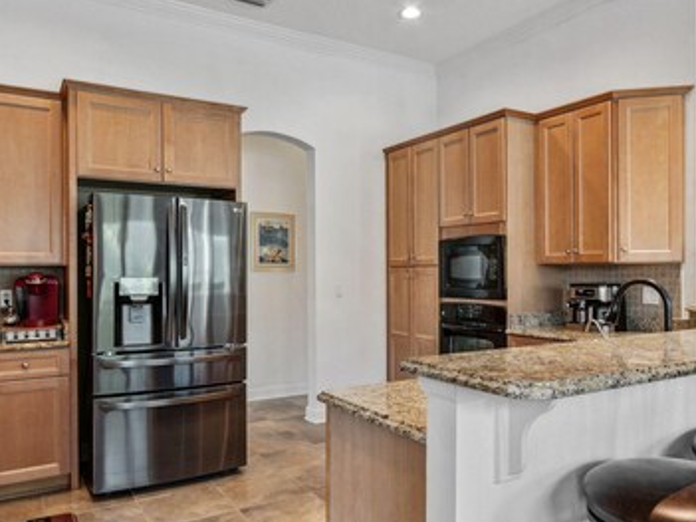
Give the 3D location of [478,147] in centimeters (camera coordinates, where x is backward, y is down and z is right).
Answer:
(-448, -82, 97)

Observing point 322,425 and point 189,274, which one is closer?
point 189,274

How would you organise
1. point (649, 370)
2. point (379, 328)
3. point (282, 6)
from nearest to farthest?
point (649, 370) < point (282, 6) < point (379, 328)

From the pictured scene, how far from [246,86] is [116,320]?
7.18ft

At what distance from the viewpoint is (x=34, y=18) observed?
419cm

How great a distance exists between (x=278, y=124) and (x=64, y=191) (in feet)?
5.80

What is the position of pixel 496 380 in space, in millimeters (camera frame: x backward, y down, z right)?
(-1217, 240, 301)

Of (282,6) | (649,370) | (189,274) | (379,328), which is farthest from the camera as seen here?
(379,328)

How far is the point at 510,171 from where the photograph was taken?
13.9 feet

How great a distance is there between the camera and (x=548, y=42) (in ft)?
15.3

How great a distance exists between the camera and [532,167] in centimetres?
434

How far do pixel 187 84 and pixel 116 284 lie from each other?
177 cm

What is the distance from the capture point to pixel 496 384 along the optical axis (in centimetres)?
119

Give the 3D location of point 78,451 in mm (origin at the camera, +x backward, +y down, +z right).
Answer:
(-3817, 1144, -1599)

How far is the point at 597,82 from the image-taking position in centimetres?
425

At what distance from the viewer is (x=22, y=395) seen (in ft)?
11.8

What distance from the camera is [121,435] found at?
3664mm

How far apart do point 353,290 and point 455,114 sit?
1.85 meters

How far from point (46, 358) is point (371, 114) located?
10.7ft

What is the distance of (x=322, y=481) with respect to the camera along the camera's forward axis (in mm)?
3799

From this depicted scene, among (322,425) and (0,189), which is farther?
(322,425)

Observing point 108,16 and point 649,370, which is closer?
point 649,370

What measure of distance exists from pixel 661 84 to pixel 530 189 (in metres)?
1.06
